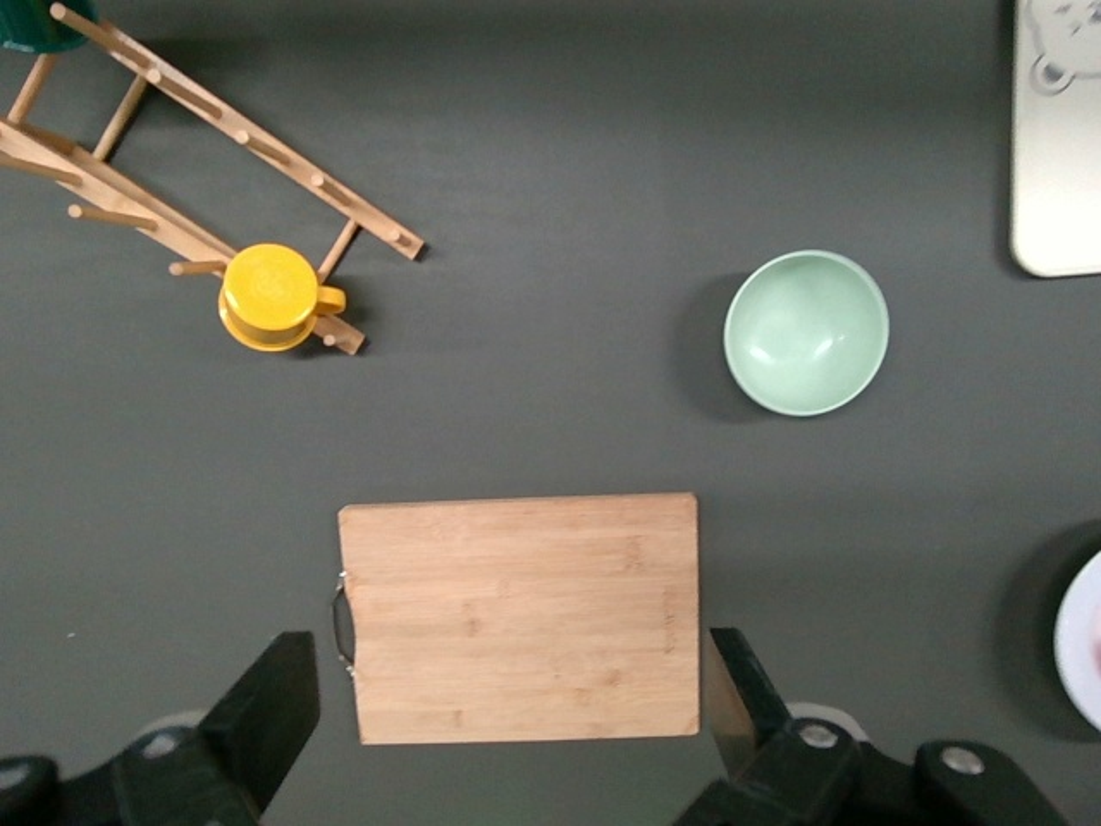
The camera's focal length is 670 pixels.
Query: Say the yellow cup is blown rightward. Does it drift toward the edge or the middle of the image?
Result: the middle
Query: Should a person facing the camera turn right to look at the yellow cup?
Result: yes
